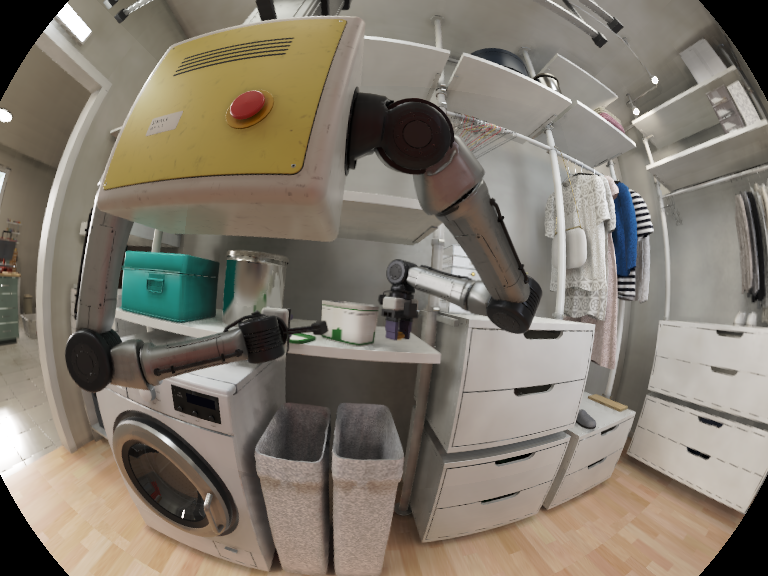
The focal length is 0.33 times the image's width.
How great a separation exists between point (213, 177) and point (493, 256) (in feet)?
1.253

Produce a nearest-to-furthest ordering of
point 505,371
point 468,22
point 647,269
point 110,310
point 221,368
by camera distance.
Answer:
1. point 110,310
2. point 221,368
3. point 505,371
4. point 647,269
5. point 468,22

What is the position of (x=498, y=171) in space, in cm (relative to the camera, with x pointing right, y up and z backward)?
(73.7, 75.0, -142.7)

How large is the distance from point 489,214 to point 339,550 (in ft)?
3.375

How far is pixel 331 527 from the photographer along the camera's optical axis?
80.2cm

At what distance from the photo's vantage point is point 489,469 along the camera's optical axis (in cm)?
74.3

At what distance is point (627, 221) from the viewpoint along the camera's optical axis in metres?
0.904

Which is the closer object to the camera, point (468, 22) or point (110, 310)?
point (110, 310)

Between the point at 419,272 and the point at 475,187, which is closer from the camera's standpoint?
the point at 475,187

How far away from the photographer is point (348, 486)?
0.530 metres

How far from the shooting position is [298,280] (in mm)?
1280

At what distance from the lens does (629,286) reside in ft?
3.205

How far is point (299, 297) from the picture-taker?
4.196 ft

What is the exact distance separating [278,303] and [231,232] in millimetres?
563

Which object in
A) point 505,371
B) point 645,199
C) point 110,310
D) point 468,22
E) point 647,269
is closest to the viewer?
point 110,310

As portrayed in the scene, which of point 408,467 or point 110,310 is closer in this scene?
point 110,310

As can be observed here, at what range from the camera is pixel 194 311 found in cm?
69.1

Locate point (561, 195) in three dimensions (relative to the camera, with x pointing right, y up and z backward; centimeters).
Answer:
(93.6, 48.8, -107.1)

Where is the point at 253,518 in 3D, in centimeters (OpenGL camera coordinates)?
(-39.7, -70.1, -48.4)

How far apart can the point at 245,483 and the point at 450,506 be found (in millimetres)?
751

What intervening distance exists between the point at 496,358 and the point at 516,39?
6.907ft

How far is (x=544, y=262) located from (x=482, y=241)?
1.420 m

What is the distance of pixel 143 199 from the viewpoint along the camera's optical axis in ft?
0.531
